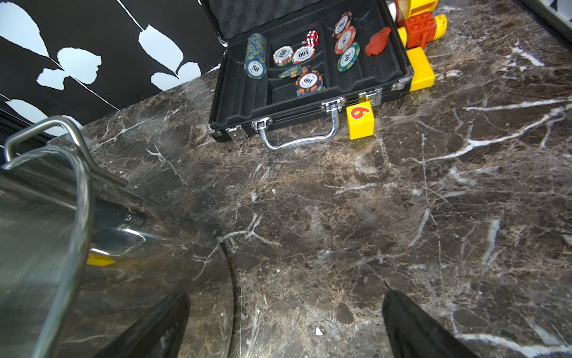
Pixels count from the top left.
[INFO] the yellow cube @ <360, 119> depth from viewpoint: 231mm
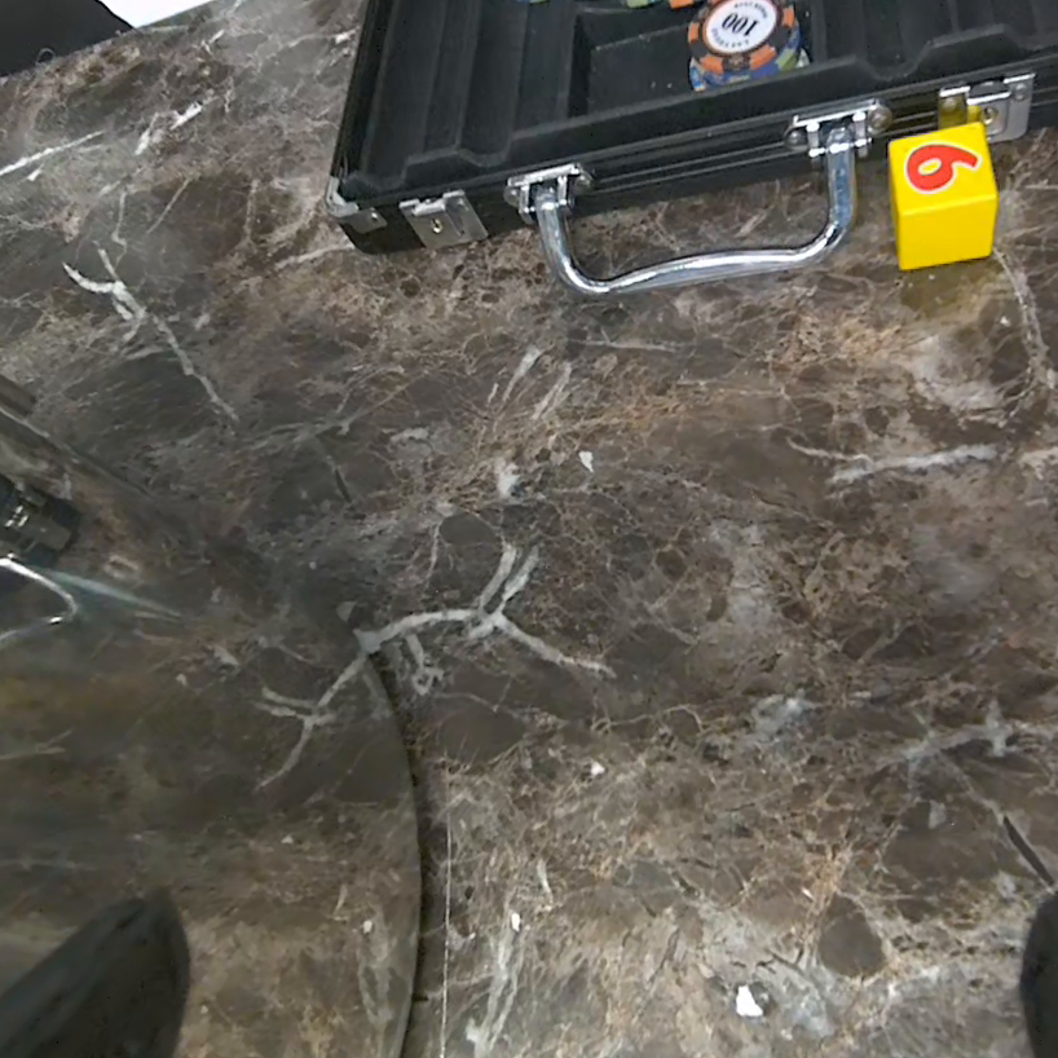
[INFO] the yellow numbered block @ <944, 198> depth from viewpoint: 254mm
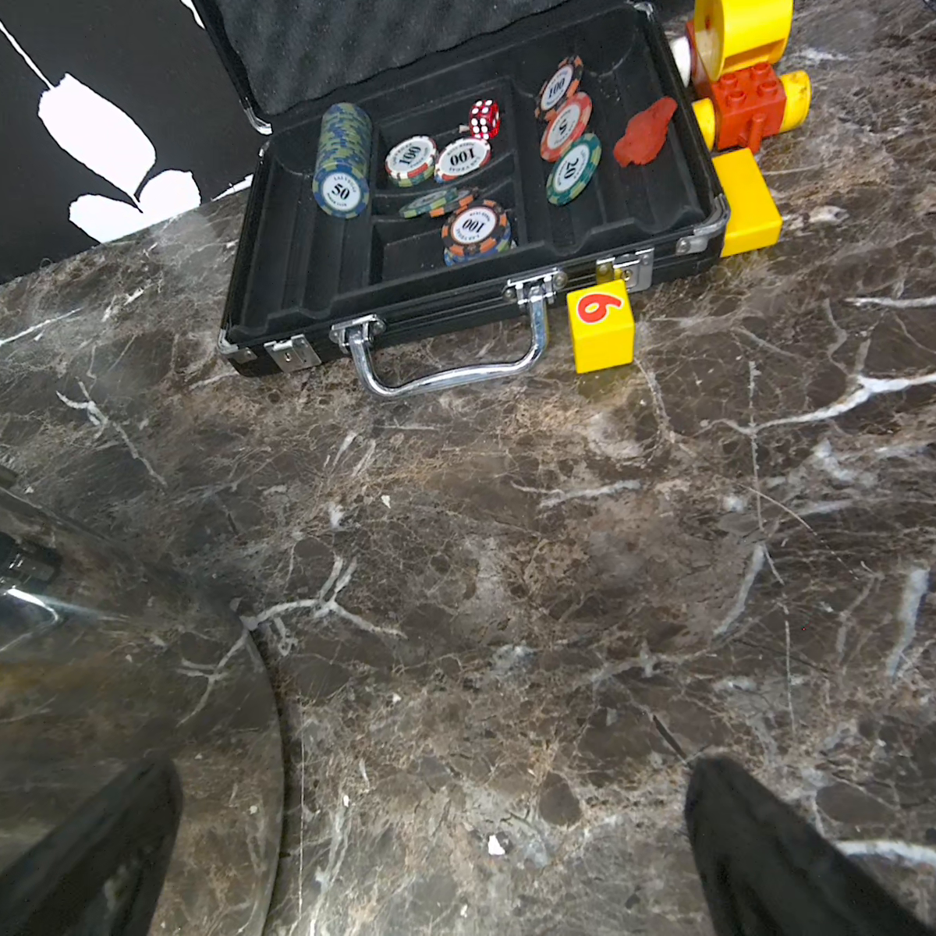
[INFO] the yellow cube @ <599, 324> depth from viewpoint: 245mm
